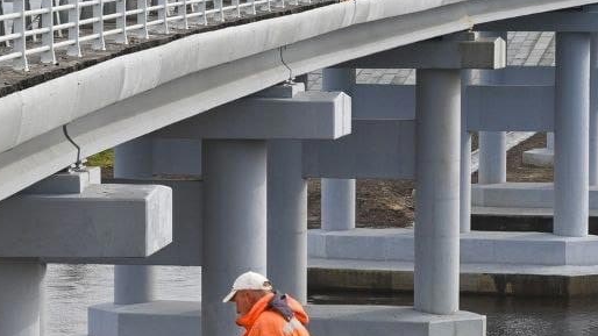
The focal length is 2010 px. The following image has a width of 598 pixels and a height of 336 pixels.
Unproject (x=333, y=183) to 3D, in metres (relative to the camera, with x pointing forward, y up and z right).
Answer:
(37.37, -0.28, 0.64)

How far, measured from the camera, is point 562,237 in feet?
122

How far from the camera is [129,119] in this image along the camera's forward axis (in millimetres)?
16421

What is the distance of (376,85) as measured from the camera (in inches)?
1329

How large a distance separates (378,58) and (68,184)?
16.1 meters

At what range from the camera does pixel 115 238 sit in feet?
49.3

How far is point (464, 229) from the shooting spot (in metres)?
38.8

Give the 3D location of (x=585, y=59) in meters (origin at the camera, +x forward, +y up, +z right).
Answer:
(38.88, 2.09, 5.54)

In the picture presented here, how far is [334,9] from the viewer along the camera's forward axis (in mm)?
22186

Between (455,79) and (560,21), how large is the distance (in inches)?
406

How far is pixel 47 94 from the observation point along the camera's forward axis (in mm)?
12812

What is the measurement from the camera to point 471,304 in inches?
1388

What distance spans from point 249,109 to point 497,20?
42.0 ft

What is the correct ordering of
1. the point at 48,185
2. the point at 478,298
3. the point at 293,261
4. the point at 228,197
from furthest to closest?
the point at 478,298 > the point at 293,261 > the point at 228,197 > the point at 48,185

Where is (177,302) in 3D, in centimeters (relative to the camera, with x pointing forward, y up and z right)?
(2778, -187, -169)

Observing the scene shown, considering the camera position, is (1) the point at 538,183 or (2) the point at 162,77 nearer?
(2) the point at 162,77

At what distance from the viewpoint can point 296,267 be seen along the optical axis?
2726 centimetres

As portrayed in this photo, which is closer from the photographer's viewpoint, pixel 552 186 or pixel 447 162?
pixel 447 162

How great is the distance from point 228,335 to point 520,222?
70.1 ft

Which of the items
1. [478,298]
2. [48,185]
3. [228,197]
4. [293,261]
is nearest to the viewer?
[48,185]

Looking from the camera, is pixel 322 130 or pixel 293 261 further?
pixel 293 261

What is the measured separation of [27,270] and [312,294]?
2057 centimetres

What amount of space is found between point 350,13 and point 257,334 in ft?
45.0
